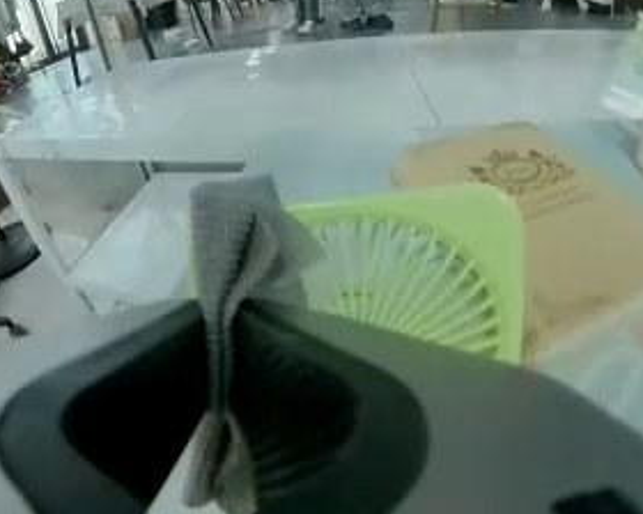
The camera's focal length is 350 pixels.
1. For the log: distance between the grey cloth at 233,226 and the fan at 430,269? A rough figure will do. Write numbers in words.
Eight centimetres.
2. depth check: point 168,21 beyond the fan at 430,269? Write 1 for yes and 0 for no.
1
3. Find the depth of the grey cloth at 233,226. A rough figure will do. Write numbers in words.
Ten centimetres.
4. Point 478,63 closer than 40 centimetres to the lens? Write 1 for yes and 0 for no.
0
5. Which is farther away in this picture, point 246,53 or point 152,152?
Point 246,53.
